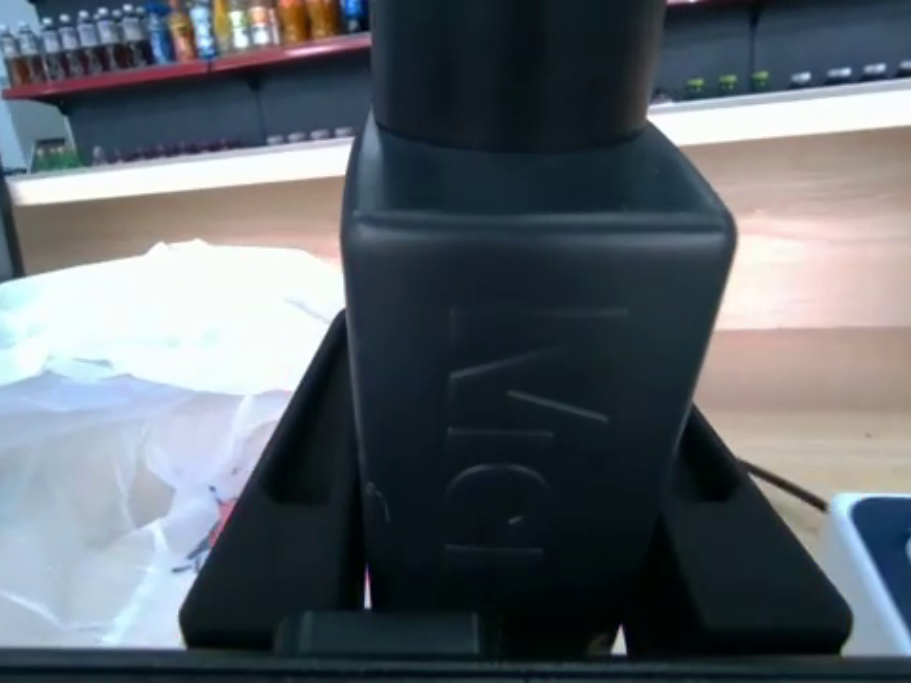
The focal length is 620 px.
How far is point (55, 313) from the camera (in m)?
0.29
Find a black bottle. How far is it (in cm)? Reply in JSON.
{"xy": [539, 234], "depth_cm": 5.4}
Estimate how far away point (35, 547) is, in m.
0.29
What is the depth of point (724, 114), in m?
0.33
